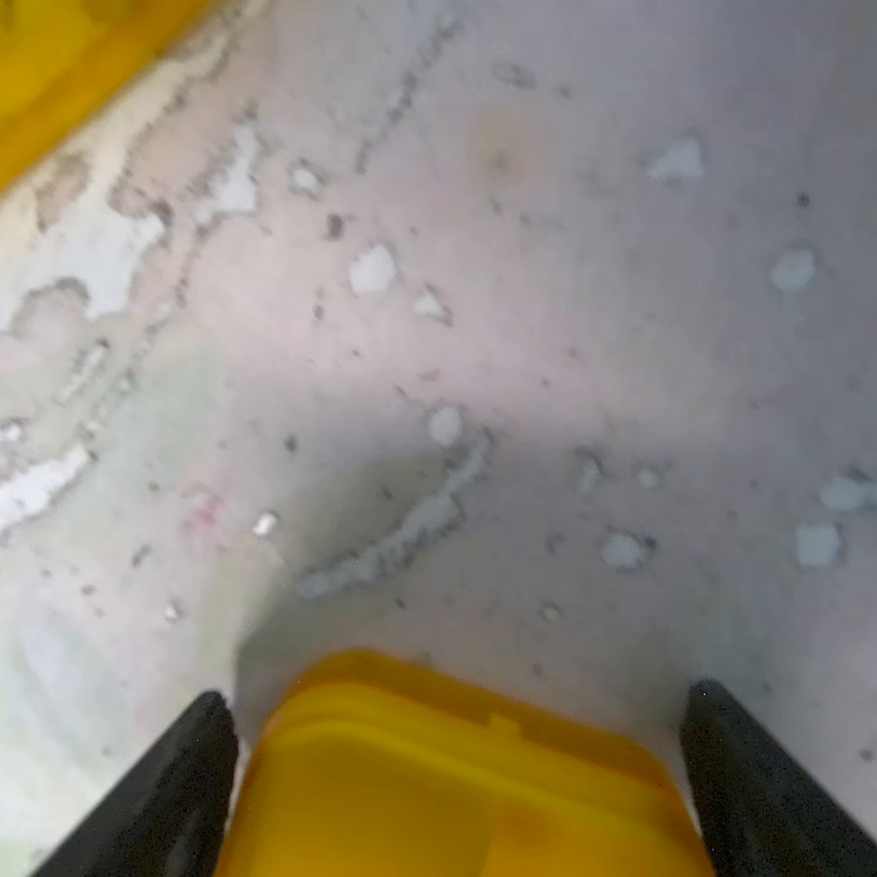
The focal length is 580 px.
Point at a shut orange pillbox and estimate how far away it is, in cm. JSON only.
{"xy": [461, 792], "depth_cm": 8.3}
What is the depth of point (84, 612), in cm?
10.0
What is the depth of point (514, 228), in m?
0.089
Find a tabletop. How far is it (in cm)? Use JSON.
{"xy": [774, 202], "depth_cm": 8.7}
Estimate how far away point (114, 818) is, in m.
0.068
